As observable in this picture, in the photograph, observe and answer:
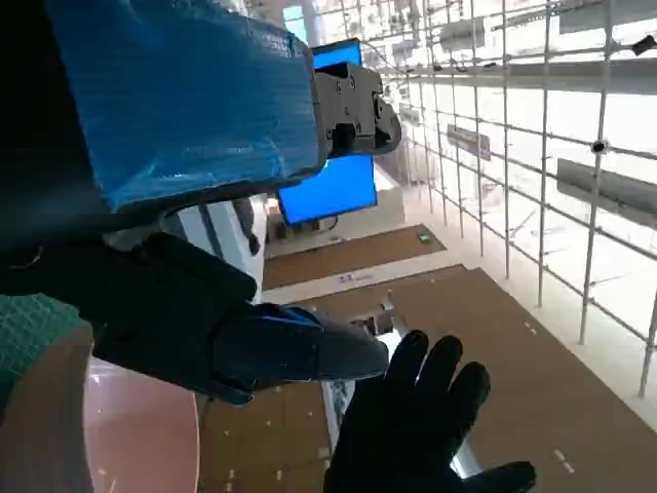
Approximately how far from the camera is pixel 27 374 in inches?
10.97

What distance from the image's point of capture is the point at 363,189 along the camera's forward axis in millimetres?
1548

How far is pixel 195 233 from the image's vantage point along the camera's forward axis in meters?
1.167

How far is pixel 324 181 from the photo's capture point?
150.5 centimetres

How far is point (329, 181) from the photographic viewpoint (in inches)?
59.36
